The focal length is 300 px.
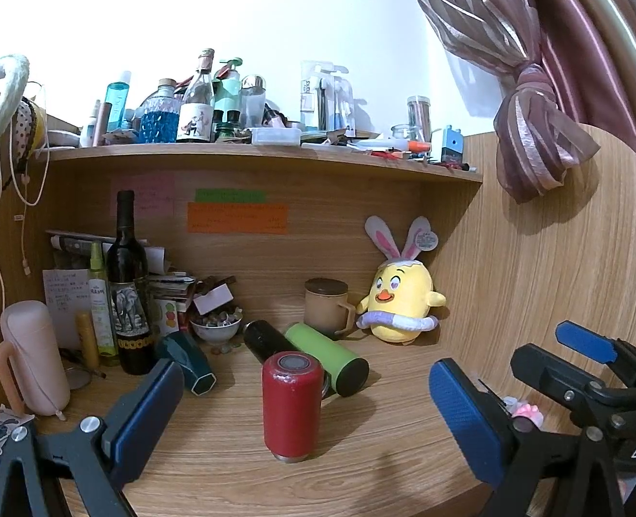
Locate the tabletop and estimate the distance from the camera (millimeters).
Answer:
(355, 501), 228 millimeters

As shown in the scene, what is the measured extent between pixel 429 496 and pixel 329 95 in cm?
69.0

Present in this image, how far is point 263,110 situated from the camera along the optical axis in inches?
19.20

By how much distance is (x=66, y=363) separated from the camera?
0.37m

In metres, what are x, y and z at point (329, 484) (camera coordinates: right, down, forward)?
(0.015, 0.242, 0.252)

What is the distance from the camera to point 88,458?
1.74 inches

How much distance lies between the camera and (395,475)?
0.868 ft

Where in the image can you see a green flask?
(327, 359)

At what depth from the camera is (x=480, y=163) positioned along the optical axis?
0.49 meters

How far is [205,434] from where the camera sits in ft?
1.01

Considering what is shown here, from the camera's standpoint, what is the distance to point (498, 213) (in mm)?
458

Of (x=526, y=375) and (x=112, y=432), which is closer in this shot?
(x=112, y=432)

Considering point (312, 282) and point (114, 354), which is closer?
point (114, 354)

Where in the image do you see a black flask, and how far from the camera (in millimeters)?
[269,342], 473 millimeters

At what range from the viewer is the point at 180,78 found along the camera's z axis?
20.25 inches

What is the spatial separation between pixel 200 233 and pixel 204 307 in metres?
0.16

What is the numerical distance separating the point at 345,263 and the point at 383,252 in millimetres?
95

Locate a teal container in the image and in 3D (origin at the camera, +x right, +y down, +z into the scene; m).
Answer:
(189, 363), at (-0.187, 0.151, 0.383)

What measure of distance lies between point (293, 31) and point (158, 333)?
2.400 feet

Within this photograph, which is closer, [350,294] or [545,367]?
[545,367]

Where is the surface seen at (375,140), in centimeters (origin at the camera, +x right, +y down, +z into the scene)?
(10.0, -20.6, 48.3)
